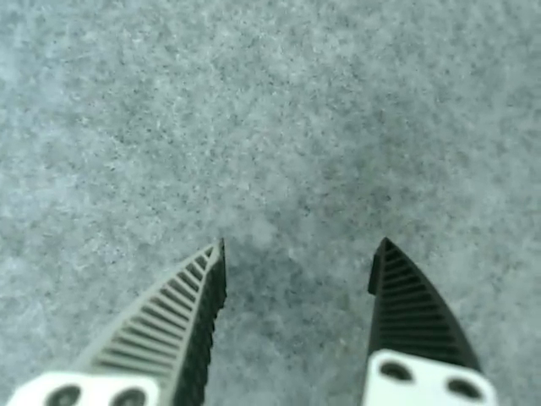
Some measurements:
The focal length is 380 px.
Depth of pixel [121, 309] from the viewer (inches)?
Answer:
Pixel [121, 309] has a depth from the camera of 5.2in.
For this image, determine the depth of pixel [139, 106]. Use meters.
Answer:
The distance from the camera to pixel [139, 106] is 0.131m.
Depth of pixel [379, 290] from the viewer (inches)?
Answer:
From where the picture was taken, pixel [379, 290] is about 4.2in away.
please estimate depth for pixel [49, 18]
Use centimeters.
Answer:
From where the picture was taken, pixel [49, 18] is about 12.5cm away.
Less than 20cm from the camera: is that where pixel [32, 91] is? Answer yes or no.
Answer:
yes
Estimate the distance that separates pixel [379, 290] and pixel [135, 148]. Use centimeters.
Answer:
Taking depth into account, pixel [379, 290] and pixel [135, 148] are 9.0cm apart.
